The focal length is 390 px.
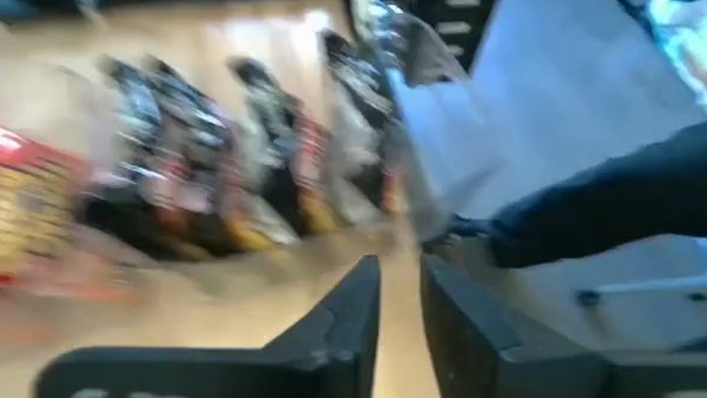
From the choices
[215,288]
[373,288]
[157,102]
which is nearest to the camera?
[373,288]

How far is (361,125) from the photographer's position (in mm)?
272

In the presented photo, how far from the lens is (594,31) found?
1964 millimetres

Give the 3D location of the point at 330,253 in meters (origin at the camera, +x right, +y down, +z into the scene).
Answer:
(-0.018, 0.045, 0.319)

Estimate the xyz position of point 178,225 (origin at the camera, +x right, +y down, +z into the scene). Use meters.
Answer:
(-0.104, 0.016, 0.231)

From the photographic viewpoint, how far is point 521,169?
1.451m

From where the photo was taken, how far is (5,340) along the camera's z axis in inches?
10.76

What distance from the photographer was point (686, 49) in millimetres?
1880

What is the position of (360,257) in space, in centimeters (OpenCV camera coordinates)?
(0.6, 4.8, 31.9)

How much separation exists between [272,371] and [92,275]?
292mm

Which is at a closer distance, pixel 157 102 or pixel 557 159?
pixel 157 102

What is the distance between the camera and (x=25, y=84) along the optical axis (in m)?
0.398

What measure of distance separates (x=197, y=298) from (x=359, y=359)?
0.271 meters

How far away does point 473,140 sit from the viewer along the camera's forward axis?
4.953ft

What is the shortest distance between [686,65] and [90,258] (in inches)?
99.70

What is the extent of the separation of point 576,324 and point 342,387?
51.05 inches

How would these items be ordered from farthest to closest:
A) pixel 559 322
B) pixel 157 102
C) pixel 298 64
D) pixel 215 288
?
1. pixel 559 322
2. pixel 298 64
3. pixel 215 288
4. pixel 157 102

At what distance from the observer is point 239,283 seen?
11.95 inches

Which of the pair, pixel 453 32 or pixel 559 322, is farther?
pixel 559 322

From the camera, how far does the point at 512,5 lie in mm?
2024

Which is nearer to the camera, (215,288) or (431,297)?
(431,297)

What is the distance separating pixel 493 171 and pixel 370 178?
1.283 m

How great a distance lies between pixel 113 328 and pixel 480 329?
0.991 feet
